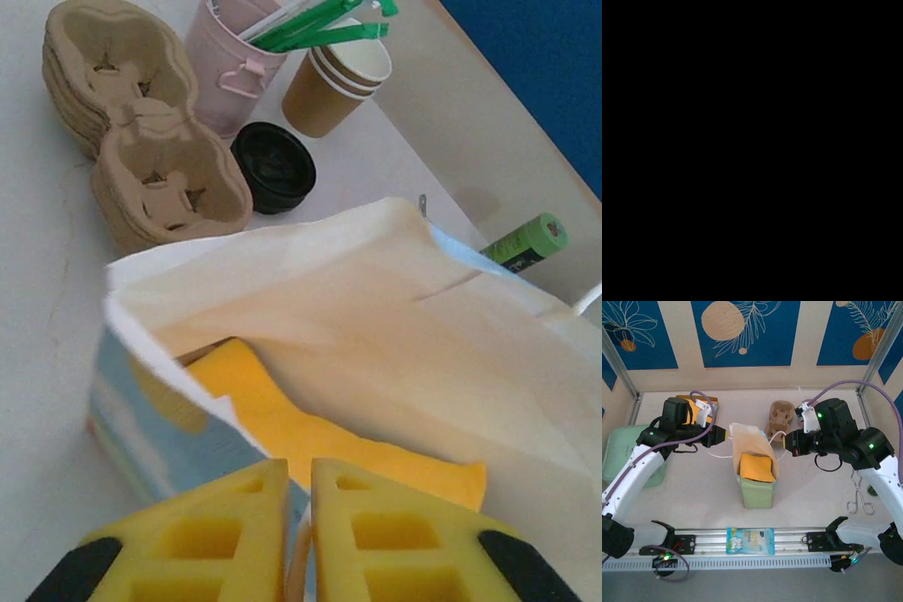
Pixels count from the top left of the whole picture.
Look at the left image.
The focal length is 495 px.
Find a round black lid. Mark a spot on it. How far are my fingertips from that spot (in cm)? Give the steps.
Where the fingertips would meet: at (300, 483), depth ≈ 9.4 cm
Round black lid: at (275, 167), depth ≈ 50.7 cm
Forward = object depth - fingertip depth = 50.7 - 9.4 = 41.3 cm
Right of the fingertips ≈ -1.8 cm
Down from the fingertips ≈ -17.1 cm
Total distance = √(forward² + right² + down²) = √(41.3² + (-1.8)² + (-17.1)²) = 44.7 cm
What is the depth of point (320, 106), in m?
0.533
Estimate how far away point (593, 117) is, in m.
0.614
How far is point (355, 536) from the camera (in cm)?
6.6
